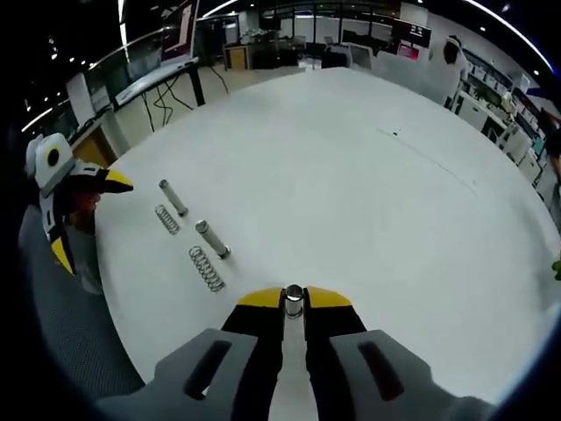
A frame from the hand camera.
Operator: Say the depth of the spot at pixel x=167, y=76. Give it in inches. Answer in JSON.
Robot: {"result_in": 12.9}
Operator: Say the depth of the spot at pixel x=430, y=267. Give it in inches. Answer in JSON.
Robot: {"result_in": 6.4}
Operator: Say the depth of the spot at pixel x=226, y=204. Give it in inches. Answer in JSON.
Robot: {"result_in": 9.1}
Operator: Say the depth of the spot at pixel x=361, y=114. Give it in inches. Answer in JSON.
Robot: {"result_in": 15.4}
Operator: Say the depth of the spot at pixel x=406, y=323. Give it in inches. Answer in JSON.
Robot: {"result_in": 5.1}
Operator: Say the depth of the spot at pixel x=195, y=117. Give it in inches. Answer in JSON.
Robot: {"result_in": 16.4}
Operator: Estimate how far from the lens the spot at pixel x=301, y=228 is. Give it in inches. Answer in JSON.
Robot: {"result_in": 8.1}
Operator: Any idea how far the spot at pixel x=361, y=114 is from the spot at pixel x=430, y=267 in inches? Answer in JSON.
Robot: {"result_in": 15.0}
